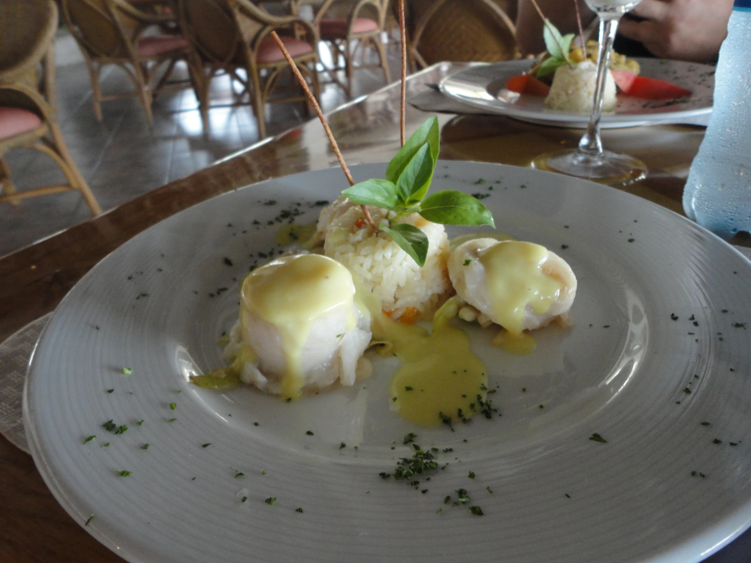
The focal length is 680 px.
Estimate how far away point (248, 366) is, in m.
0.422
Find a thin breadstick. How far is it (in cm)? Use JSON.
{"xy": [322, 122], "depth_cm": 40.7}
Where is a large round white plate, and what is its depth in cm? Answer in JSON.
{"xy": [626, 108], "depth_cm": 69.2}
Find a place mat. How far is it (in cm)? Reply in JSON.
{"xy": [457, 106], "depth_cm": 72.7}
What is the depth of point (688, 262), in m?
0.438
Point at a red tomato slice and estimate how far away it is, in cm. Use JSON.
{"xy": [655, 89], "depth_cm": 71.1}
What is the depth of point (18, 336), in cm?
43.2
